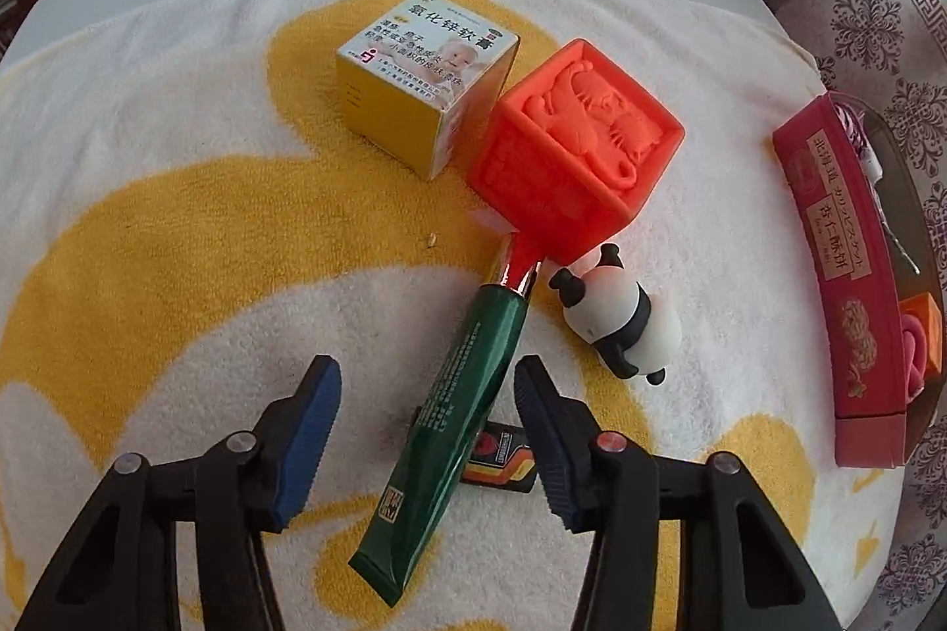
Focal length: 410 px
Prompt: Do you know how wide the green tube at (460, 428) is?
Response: 1.9 centimetres

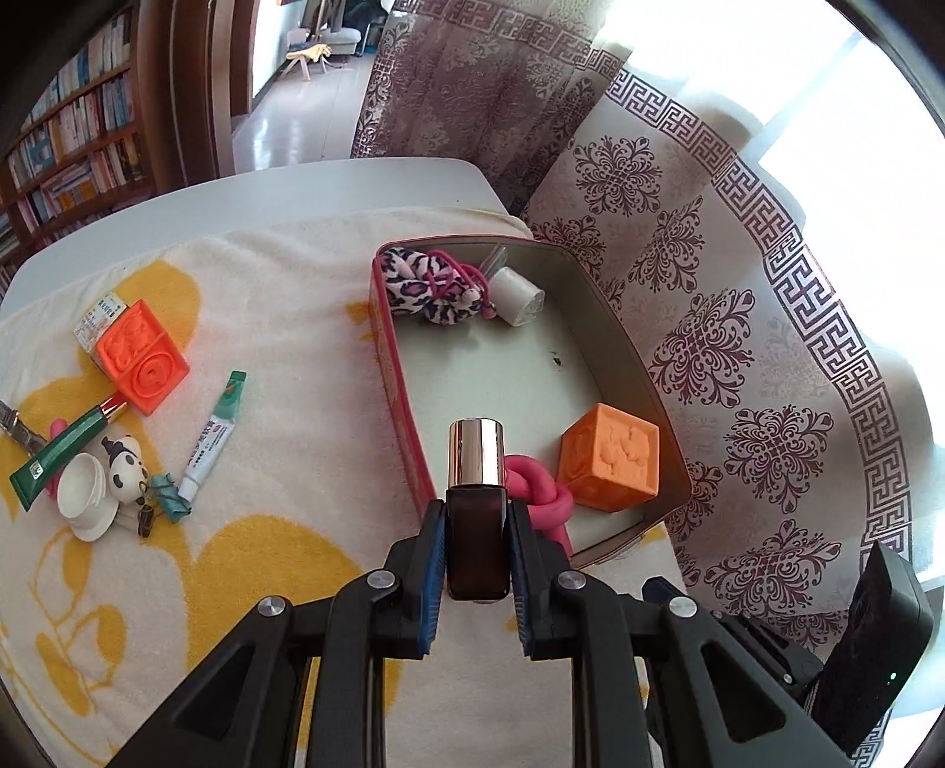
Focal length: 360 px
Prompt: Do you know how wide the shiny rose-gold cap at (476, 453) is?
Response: 1.9 centimetres

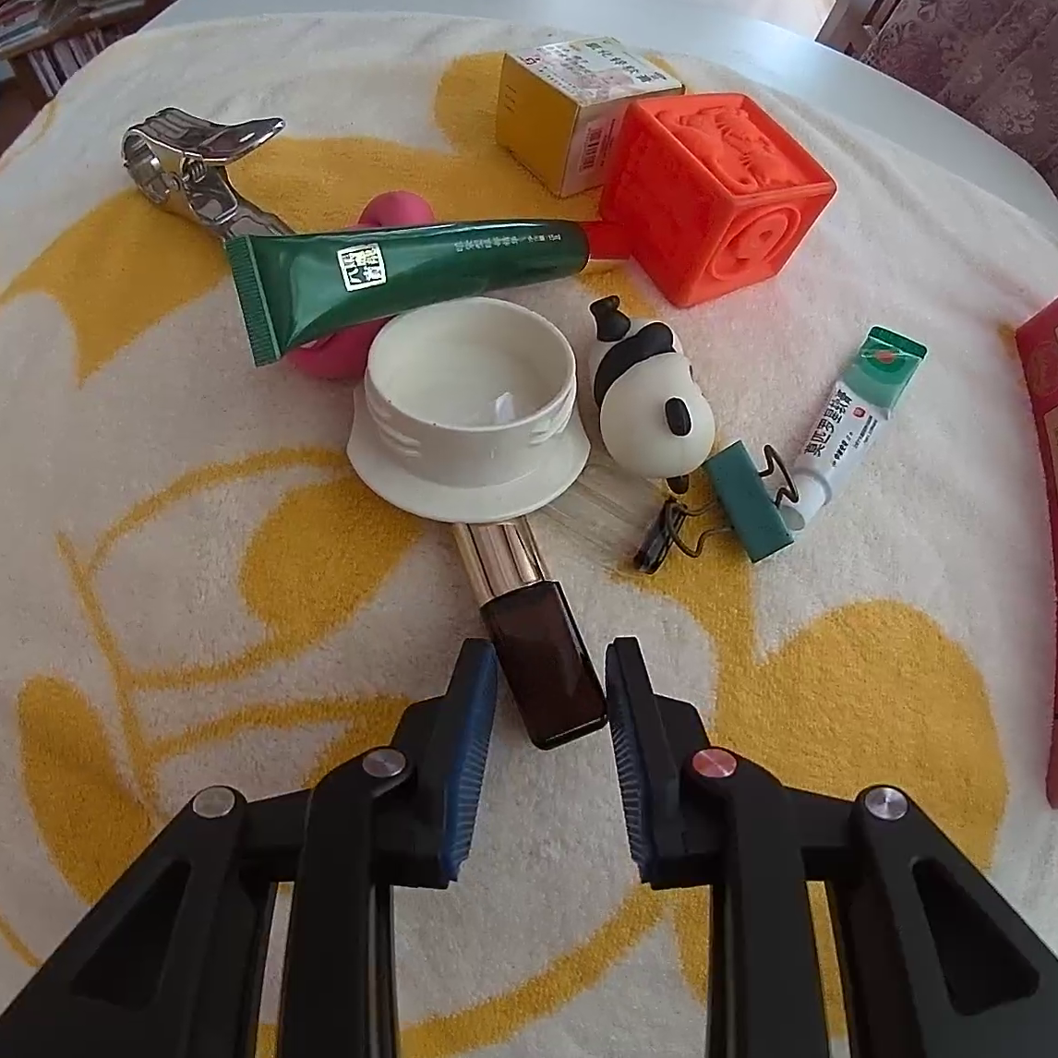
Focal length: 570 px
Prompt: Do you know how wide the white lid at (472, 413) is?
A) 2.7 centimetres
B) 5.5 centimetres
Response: B)

